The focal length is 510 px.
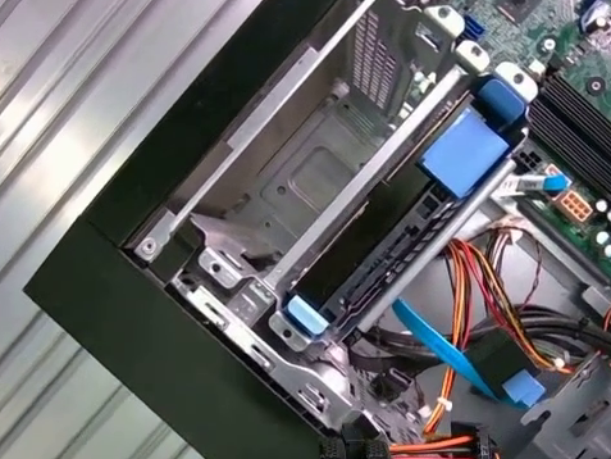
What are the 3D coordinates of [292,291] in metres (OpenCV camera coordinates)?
(-0.005, 0.024, 0.194)

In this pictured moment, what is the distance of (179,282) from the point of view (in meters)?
0.183

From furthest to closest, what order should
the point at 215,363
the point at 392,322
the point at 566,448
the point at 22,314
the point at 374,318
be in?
the point at 22,314 > the point at 392,322 > the point at 566,448 > the point at 374,318 > the point at 215,363

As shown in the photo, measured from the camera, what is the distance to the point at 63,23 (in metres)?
0.364

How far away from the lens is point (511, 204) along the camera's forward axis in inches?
13.02

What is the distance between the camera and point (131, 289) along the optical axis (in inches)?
7.00

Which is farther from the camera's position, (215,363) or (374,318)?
(374,318)

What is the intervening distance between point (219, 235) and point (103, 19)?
0.770 ft

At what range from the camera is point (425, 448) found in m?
0.159

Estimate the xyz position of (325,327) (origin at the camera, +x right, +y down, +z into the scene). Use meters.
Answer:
(0.008, 0.036, 0.183)

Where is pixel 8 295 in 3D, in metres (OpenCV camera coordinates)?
(-0.212, 0.047, 0.362)

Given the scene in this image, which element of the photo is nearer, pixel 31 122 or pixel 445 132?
pixel 445 132

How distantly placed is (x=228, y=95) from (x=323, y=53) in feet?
0.120

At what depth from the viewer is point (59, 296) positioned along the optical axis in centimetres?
18.0

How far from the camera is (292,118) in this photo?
1.027 ft

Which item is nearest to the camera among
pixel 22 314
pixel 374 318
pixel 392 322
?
pixel 374 318

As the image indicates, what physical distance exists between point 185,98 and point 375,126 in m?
0.188

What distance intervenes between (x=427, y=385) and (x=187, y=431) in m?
0.205

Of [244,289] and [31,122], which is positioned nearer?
[244,289]

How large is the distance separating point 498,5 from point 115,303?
0.293m

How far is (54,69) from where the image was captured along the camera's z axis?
0.364m

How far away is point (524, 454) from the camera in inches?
12.27

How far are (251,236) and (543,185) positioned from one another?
6.49 inches
